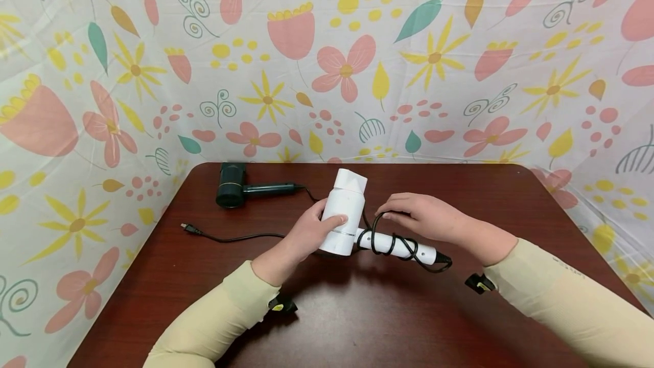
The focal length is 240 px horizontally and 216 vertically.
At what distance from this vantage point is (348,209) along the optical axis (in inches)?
16.02

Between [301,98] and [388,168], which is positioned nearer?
[301,98]

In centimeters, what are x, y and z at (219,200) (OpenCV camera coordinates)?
(-24.9, 4.6, 61.2)

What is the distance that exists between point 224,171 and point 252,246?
24.6 cm

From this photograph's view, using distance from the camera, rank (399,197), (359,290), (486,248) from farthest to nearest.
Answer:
(359,290), (399,197), (486,248)

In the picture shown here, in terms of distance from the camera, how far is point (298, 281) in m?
0.506

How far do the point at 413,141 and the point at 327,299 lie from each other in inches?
19.33

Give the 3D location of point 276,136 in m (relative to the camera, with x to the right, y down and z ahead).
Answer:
(-0.115, -0.147, 0.677)

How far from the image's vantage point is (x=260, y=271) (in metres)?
0.377

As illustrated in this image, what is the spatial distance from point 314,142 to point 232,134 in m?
0.229

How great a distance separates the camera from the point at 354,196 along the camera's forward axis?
1.359ft

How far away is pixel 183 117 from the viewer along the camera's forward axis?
65.2 centimetres

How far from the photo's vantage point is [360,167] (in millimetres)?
785

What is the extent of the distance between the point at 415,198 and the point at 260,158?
0.514m

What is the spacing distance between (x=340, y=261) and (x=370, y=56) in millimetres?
481

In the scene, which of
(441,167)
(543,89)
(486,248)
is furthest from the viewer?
(441,167)

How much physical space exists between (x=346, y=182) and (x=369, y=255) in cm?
21.9

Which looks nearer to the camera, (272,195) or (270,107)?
(270,107)

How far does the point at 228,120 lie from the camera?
0.640 meters

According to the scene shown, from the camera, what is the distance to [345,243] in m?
0.402

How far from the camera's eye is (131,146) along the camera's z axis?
47.9cm

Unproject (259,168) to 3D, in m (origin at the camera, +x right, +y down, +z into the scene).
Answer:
(-0.188, -0.055, 0.782)

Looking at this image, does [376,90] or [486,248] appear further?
[376,90]
